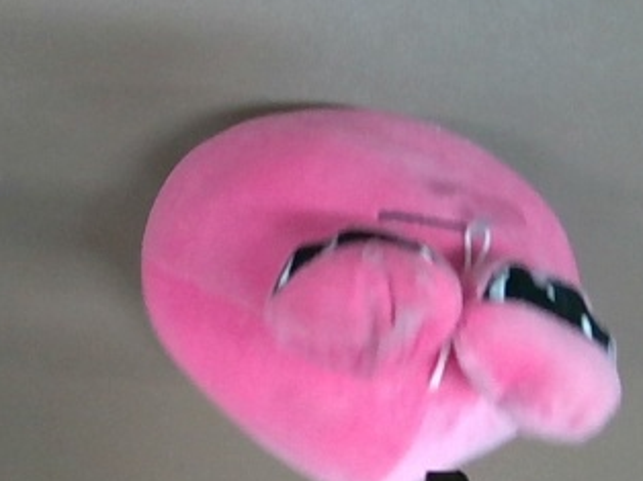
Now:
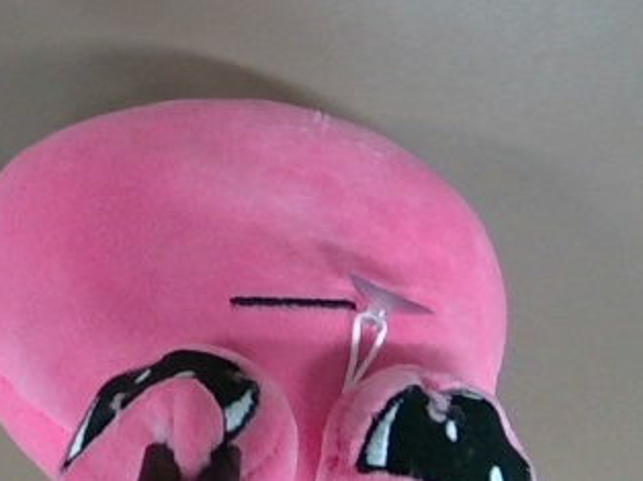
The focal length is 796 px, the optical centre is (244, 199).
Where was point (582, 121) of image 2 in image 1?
[541, 89]
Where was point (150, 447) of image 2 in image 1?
moved
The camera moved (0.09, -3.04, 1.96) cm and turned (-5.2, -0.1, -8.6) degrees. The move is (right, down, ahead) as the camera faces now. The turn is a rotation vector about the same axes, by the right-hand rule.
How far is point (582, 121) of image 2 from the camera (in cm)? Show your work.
Match in image 1: (541, 89)
Lens distortion: small
Without the rotation = (541, 89) rotated by (5.2, 0.1, 8.6) degrees = (566, 61)
Shift in y = 61 - 121 = -60 px
Pixels from centre = 61 - 199 = -138 px
Depth = (focal length * move down - pixels from centre * move ahead) / shift = (796 * (-3.04) - (-138) * 1.96) / (-60) = (-2419.84 - (-270.48)) / (-60) = -2149.36 / (-60) = 35.8 cm
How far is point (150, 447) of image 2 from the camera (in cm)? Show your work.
Match in image 1: it moved, so can't triangulate
Estimated depth ~ 15.5 cm
